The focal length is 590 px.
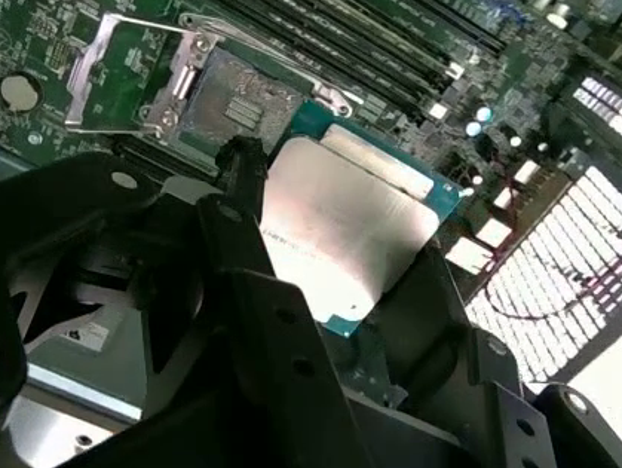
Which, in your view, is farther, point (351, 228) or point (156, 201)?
point (351, 228)

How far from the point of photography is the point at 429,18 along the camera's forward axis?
305 mm

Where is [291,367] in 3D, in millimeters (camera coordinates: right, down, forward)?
(-3, 18, 78)

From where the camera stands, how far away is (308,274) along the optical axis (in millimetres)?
156

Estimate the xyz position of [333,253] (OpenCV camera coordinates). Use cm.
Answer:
(0.6, 0.5, 15.3)

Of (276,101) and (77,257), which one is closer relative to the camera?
(77,257)

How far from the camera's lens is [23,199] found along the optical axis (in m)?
0.09

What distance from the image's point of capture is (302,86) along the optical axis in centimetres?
32.2

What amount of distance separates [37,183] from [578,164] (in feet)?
0.94

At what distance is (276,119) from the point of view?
1.084 feet

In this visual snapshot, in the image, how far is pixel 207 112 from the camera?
32.8 cm

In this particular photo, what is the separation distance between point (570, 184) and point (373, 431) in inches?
10.38

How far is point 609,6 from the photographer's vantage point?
0.30 m

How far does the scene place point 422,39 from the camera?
30.9 cm

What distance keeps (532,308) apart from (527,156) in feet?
0.30

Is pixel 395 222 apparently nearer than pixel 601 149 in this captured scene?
Yes

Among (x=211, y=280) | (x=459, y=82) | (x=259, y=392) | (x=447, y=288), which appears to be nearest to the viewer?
(x=259, y=392)

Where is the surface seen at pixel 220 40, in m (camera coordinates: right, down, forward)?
(-0.047, -0.101, 0.310)

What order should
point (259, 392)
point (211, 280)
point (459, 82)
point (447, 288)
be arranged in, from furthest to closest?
point (459, 82)
point (447, 288)
point (211, 280)
point (259, 392)

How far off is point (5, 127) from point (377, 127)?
215 mm

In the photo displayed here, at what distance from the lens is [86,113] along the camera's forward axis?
0.33 meters

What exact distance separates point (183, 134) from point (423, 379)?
0.24m
